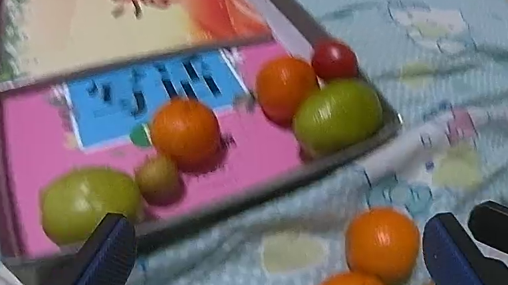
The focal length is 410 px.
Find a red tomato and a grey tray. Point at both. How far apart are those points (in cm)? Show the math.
Red tomato: pixel (334, 58), depth ≈ 25.1 cm
Grey tray: pixel (274, 187), depth ≈ 19.2 cm
Offset across the image ≈ 7.7 cm
Depth offset = 25.1 − 19.2 = 5.9 cm
Straight-line distance = √(offset across the image² + depth offset²) = √(7.7² + 5.9²) = 9.7 cm
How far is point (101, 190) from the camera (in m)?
0.16
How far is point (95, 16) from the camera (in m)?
0.28
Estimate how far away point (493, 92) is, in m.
0.30
